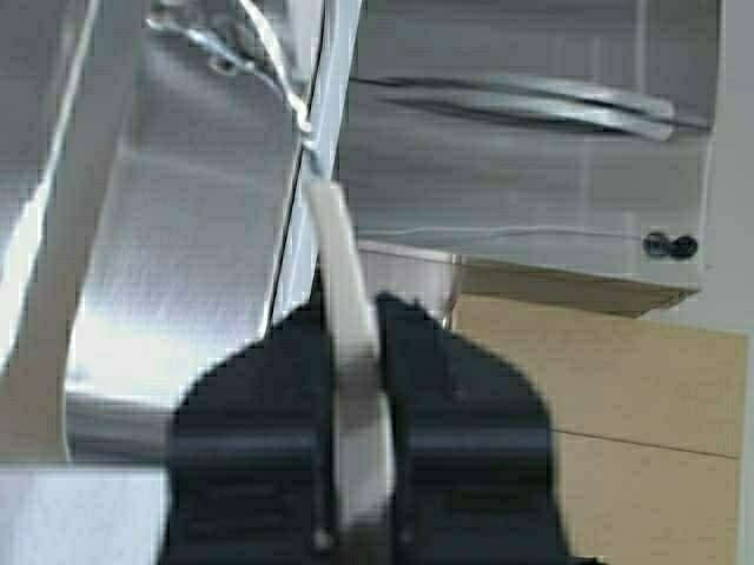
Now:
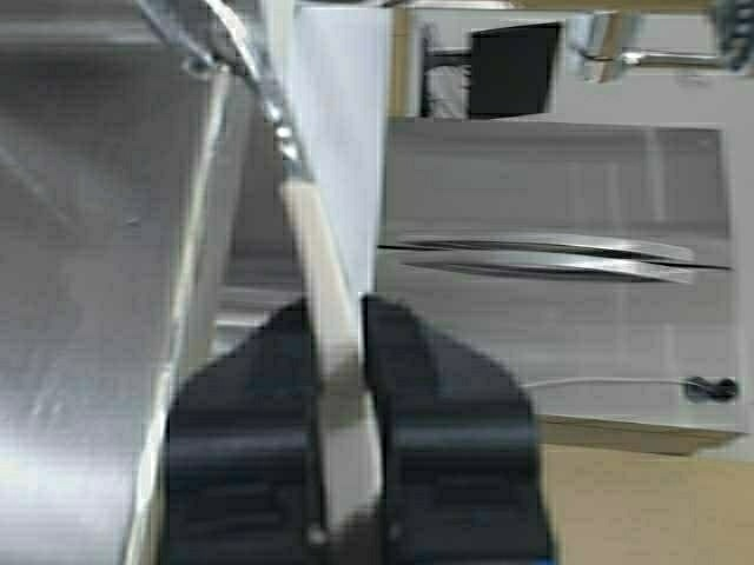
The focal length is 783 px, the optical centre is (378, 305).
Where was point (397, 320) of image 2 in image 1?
on the gripper
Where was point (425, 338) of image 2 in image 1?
on the gripper
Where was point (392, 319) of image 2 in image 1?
on the gripper
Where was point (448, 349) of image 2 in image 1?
on the gripper
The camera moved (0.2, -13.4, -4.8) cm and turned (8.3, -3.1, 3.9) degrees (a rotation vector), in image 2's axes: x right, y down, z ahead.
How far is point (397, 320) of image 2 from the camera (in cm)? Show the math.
In image 1: it moves with the camera, so can't triangulate
Depth ≈ 11.7 cm
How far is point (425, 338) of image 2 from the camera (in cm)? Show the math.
In image 1: it moves with the camera, so can't triangulate
Depth ≈ 11.0 cm
